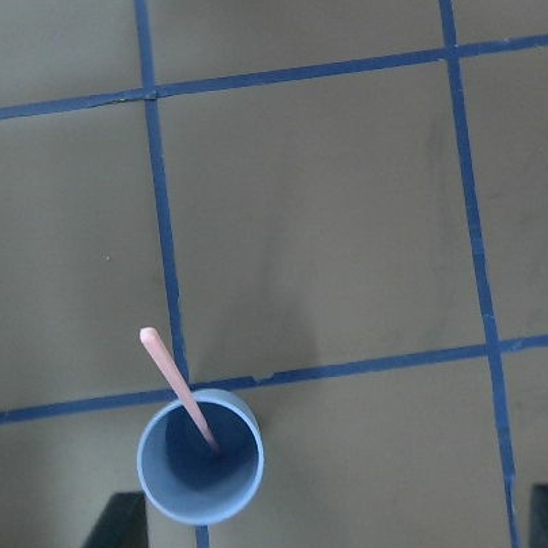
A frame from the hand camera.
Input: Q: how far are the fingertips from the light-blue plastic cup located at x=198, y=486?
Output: Approximately 12.0 inches.
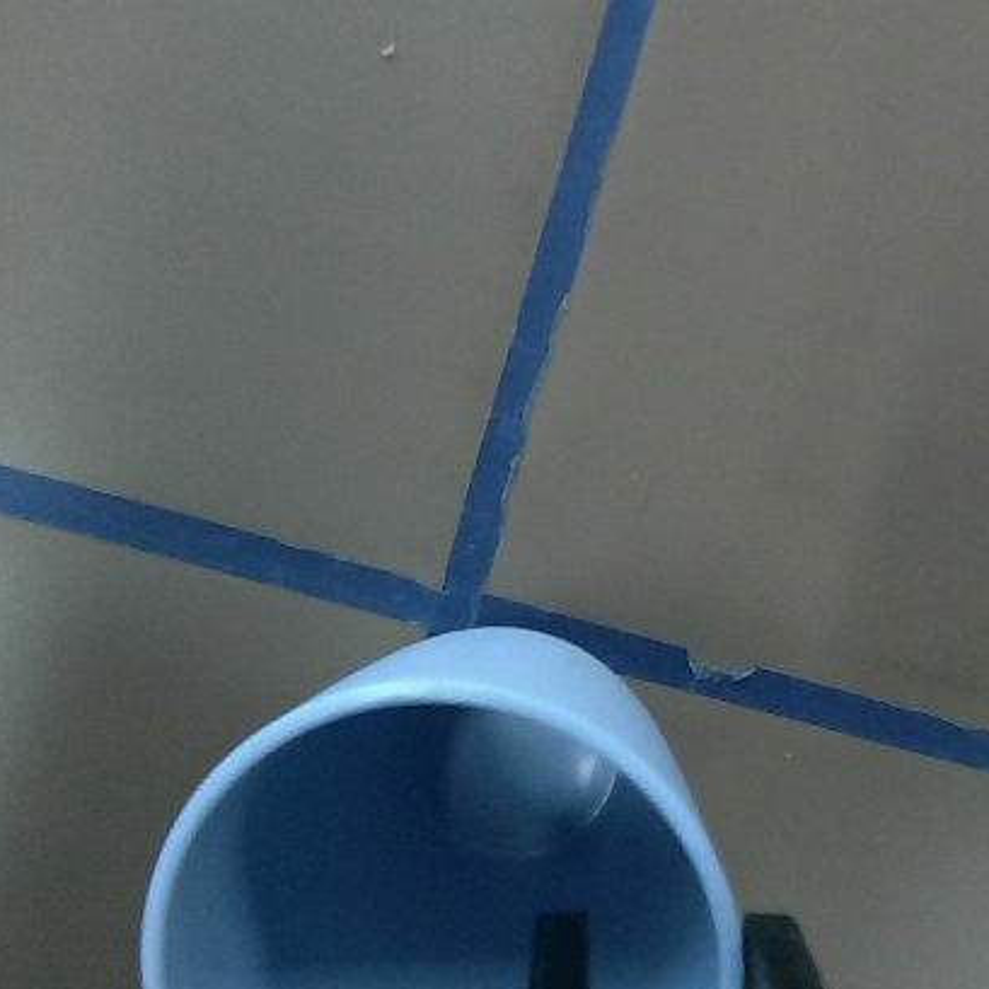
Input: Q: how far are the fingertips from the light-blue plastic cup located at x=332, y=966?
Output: Approximately 2.1 inches.
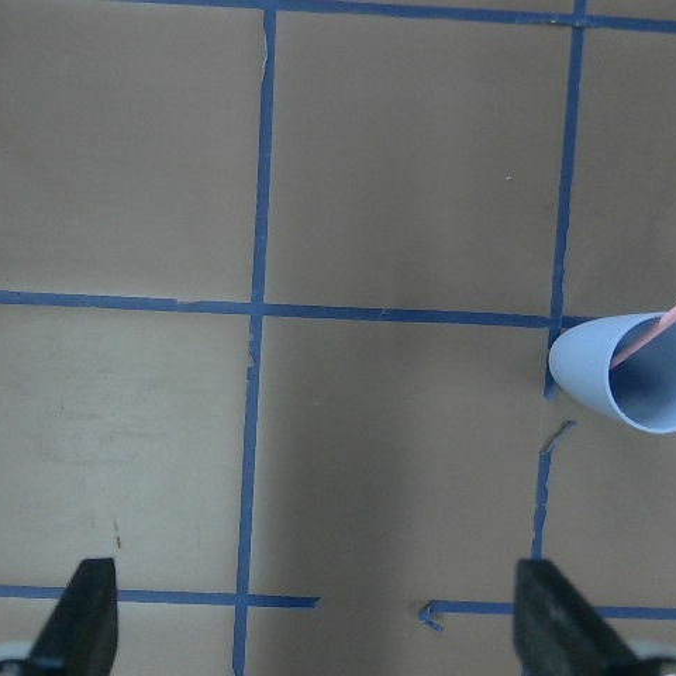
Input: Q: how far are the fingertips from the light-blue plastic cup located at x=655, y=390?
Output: Approximately 16.6 inches.
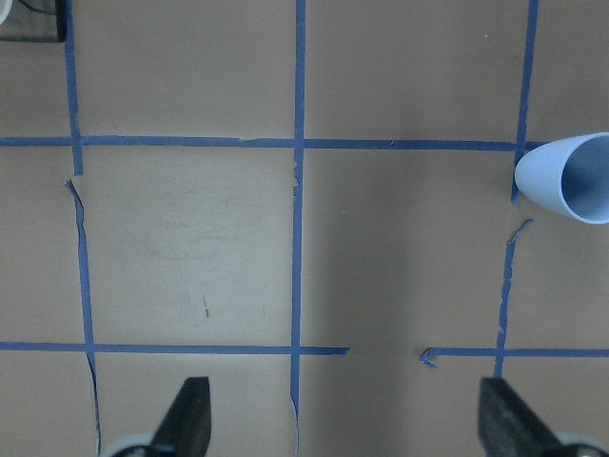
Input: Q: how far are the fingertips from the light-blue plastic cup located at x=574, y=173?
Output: Approximately 16.8 inches.
